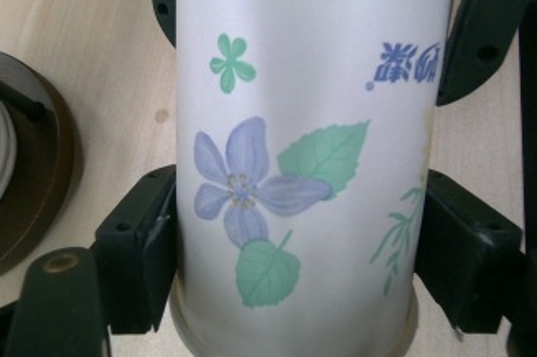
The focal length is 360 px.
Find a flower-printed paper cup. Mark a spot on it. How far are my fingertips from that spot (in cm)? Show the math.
Where the fingertips would meet: at (287, 190), depth ≈ 11.4 cm
Flower-printed paper cup: at (312, 45), depth ≈ 4.9 cm
Ahead = object depth - fingertip depth = 4.9 - 11.4 = -6.5 cm
Right of the fingertips ≈ -0.2 cm
Down from the fingertips ≈ -2.4 cm
Total distance = √(ahead² + right² + down²) = √((-6.5)² + (-0.2)² + (-2.4)²) = 6.9 cm
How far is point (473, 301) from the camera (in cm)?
6.2
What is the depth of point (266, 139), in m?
0.053
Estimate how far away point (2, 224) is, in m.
0.138
